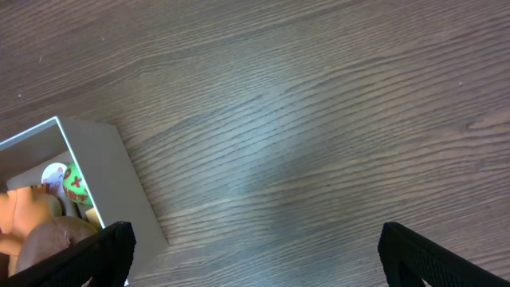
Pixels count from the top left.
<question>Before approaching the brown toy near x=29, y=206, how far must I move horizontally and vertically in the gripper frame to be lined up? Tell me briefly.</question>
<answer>Go 0.266 m left and 0.124 m down.</answer>
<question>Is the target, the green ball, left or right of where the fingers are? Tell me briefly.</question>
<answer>Left, no doubt.</answer>
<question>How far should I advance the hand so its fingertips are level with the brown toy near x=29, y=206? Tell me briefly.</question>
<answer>Something like 0.170 m.</answer>
